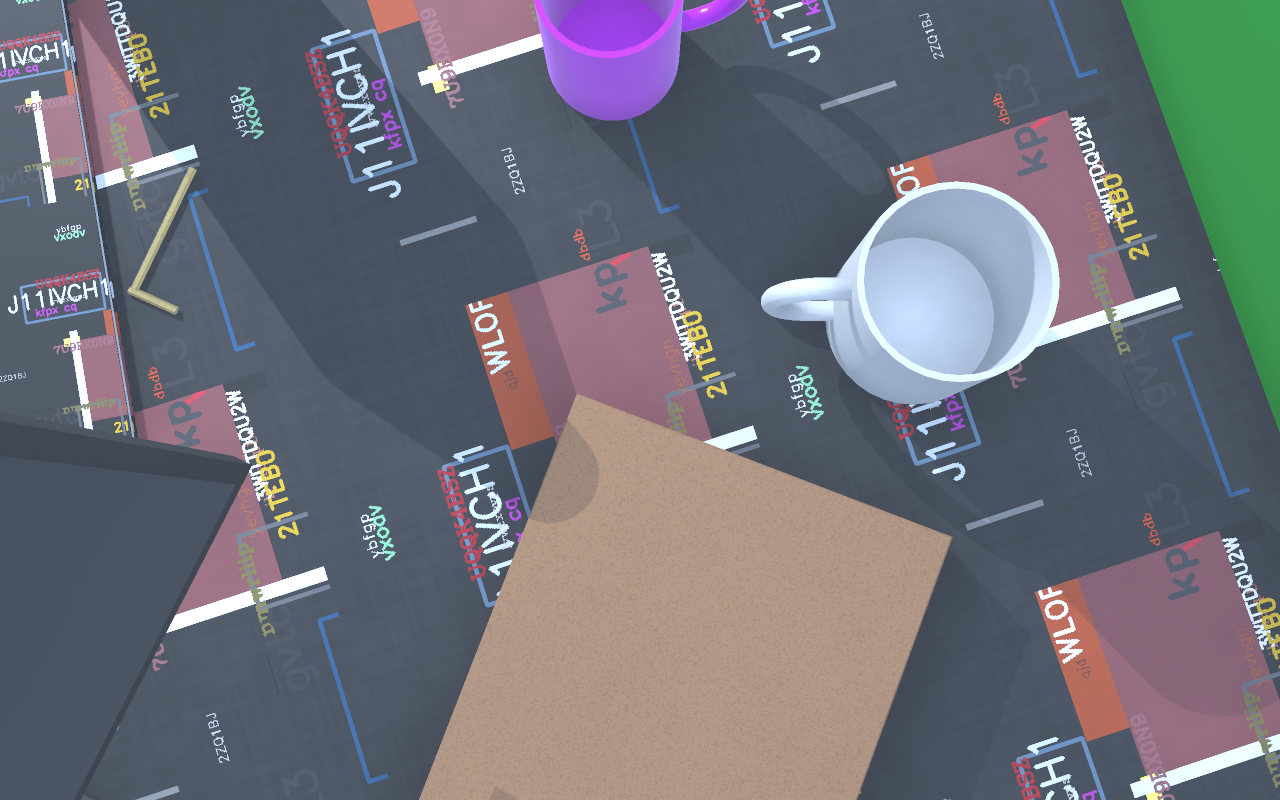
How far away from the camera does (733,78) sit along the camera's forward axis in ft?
2.512

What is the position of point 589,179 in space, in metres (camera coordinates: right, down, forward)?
(-0.025, -0.111, 0.761)

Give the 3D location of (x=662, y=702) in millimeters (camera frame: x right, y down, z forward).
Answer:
(10, 140, 702)

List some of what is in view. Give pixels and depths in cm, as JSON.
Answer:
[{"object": "hex key", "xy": [155, 247], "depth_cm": 75.5}]

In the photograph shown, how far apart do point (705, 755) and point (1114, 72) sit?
1.302 ft

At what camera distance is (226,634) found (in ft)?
2.434

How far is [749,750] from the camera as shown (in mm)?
700

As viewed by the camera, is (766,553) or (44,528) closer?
(44,528)

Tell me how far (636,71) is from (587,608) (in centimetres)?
24.9

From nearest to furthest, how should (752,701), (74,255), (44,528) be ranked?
(44,528), (752,701), (74,255)

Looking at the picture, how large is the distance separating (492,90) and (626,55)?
0.123 meters

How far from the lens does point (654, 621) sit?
705mm

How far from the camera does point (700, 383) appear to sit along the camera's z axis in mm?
752

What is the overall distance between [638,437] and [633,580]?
0.220ft

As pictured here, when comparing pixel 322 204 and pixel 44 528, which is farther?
pixel 322 204

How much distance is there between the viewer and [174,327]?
29.73 inches

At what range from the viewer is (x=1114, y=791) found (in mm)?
734

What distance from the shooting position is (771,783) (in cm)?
69.9
